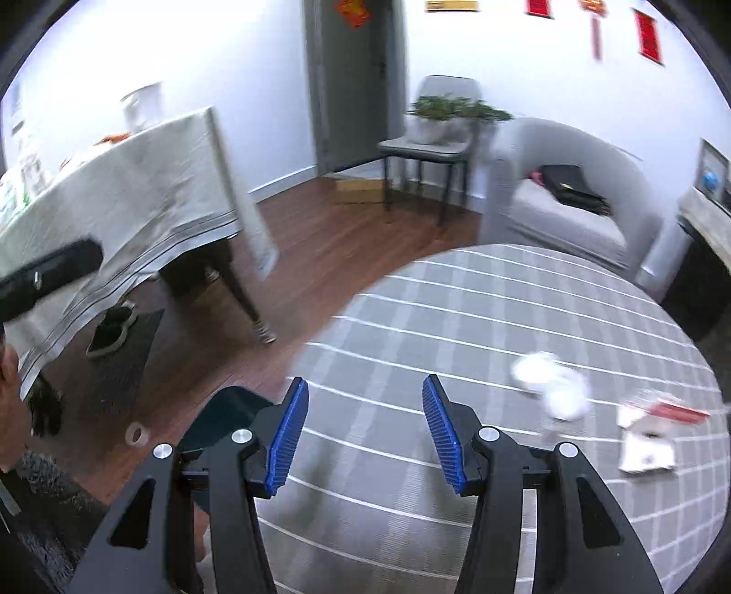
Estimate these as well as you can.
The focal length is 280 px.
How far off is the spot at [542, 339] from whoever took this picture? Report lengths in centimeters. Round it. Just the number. 20
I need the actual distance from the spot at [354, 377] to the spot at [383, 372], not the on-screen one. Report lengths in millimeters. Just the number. 20
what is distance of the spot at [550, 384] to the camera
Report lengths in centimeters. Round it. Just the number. 17
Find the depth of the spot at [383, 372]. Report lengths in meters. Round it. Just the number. 0.19
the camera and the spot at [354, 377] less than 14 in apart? yes
